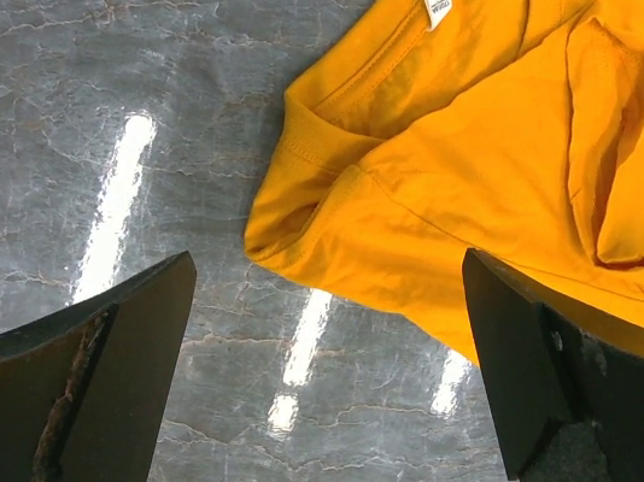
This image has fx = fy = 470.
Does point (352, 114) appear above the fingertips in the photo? yes
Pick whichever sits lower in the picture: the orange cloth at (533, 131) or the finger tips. the finger tips
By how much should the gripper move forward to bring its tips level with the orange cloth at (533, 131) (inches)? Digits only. 4.0
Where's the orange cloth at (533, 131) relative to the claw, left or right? right
